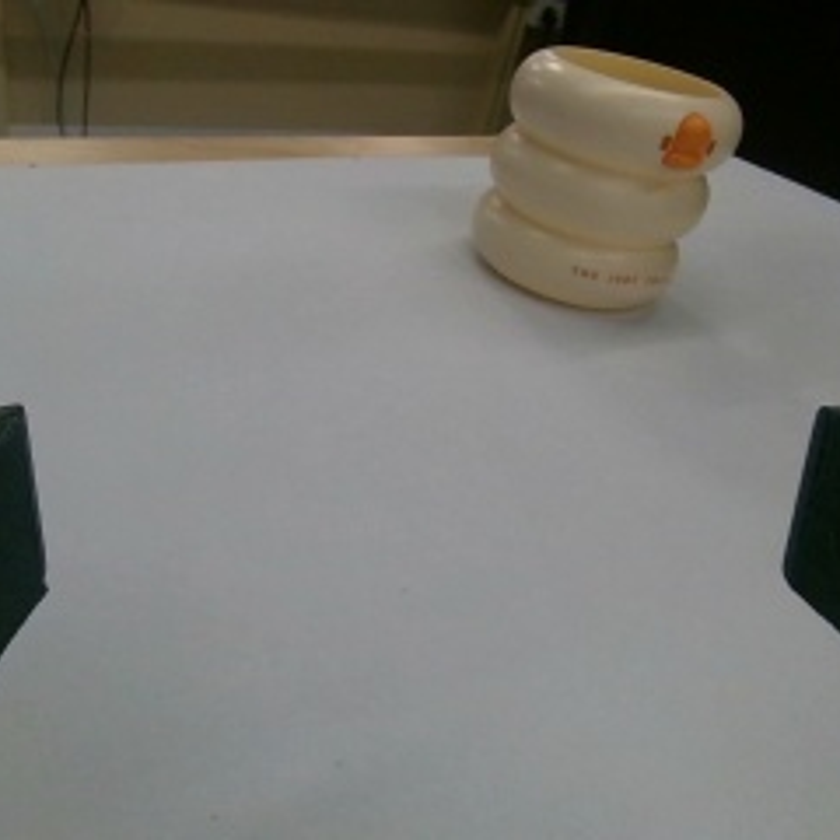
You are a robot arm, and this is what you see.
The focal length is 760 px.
In the real world, how wide is the cup seen at (628, 127)? Tell me briefly.

Approximately 4 inches.

